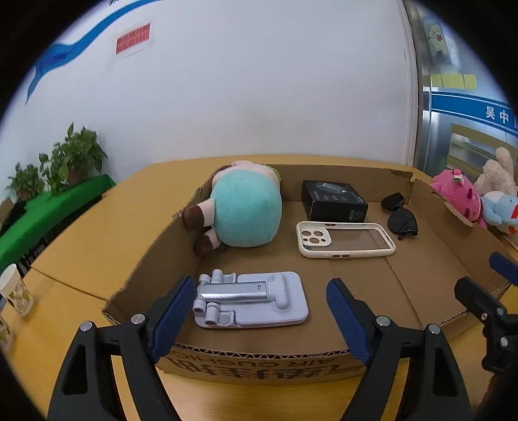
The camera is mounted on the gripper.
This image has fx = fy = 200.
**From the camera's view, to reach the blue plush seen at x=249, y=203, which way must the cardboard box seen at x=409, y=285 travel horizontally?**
left

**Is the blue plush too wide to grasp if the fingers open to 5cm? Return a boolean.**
true

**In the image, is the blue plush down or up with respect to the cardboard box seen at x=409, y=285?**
up

